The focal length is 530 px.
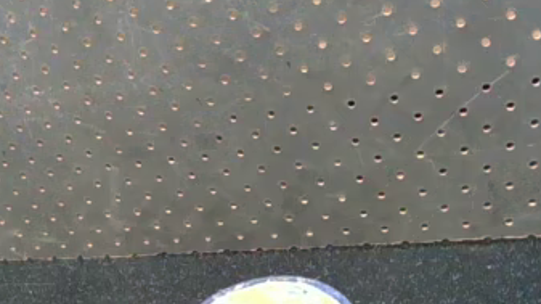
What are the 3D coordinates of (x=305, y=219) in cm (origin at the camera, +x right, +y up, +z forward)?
(2.4, -4.8, 37.3)

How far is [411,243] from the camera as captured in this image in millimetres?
365

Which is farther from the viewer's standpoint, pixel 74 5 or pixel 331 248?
pixel 331 248

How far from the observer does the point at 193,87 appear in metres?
0.352

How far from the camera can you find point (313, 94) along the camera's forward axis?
33.9 centimetres

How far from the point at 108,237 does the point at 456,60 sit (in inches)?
11.12

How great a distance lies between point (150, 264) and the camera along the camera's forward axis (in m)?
0.401

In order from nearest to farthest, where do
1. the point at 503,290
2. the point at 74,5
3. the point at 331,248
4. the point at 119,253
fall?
the point at 503,290 < the point at 74,5 < the point at 331,248 < the point at 119,253

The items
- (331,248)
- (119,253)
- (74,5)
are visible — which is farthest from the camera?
(119,253)

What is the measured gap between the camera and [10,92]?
378 mm

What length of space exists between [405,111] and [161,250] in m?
0.210

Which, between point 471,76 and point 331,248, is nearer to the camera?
point 471,76

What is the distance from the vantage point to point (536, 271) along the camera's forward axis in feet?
1.057

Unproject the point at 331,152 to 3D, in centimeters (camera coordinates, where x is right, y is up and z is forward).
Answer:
(3.9, -0.1, 35.2)

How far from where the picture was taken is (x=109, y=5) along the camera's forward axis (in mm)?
342

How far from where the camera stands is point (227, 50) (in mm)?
339

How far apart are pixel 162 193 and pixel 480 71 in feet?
0.741

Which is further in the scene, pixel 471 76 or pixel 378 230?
pixel 378 230

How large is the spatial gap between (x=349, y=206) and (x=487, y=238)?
9.2 cm

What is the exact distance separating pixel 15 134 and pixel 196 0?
0.180 metres

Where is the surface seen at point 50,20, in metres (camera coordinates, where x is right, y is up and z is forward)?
(-0.149, 0.089, 0.352)

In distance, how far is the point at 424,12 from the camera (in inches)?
12.24

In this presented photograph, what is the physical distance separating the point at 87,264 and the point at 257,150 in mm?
178
